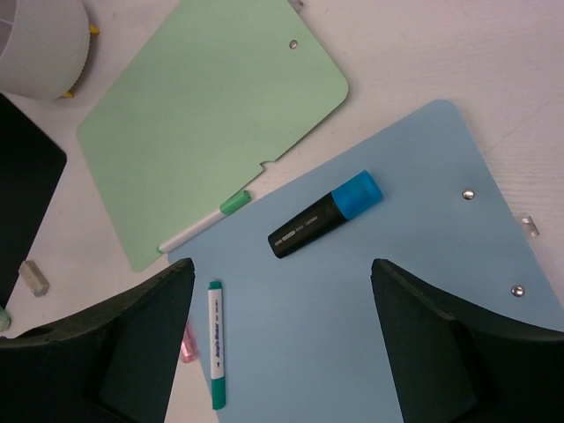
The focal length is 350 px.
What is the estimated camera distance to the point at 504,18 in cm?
24.4

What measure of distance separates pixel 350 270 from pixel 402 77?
0.525 feet

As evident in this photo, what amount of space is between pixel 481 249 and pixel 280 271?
0.16m

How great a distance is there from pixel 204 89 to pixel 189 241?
0.16 m

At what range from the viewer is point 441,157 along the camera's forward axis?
0.26 meters

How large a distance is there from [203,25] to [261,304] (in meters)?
0.29

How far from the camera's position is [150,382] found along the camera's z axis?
101 millimetres

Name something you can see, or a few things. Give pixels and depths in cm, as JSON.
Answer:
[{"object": "blue clipboard", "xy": [423, 265], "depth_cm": 26.0}, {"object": "blue highlighter", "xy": [325, 214], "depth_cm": 27.7}]

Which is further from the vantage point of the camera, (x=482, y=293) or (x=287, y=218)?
(x=287, y=218)

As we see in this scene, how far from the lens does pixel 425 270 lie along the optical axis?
0.26 metres

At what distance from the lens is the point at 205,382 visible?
34.7 cm

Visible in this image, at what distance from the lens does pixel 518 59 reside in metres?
0.24

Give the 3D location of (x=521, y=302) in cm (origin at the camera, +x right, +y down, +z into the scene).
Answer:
(15.9, 6.0, 23.2)

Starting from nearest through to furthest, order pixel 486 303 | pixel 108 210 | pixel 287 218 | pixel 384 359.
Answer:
pixel 486 303 < pixel 384 359 < pixel 287 218 < pixel 108 210

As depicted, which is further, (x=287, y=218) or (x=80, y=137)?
(x=80, y=137)

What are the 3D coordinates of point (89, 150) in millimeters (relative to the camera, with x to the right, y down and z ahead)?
(-250, -81, 436)

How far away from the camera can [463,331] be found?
0.07 m

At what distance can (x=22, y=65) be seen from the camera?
1.223 ft
